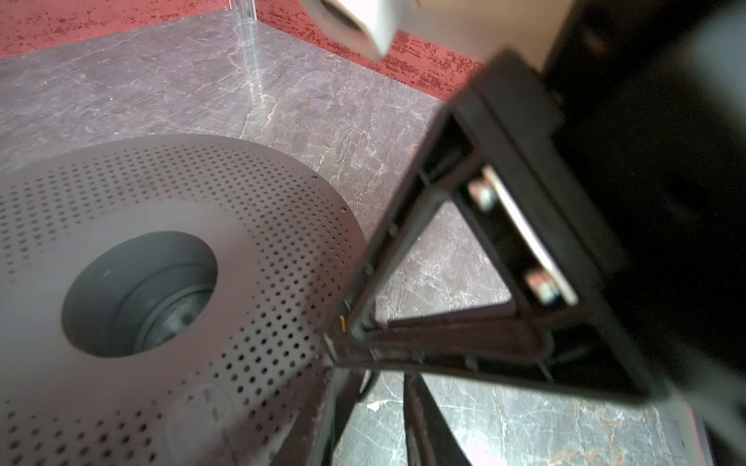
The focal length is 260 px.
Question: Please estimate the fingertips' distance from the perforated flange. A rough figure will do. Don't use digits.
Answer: fifty-one millimetres

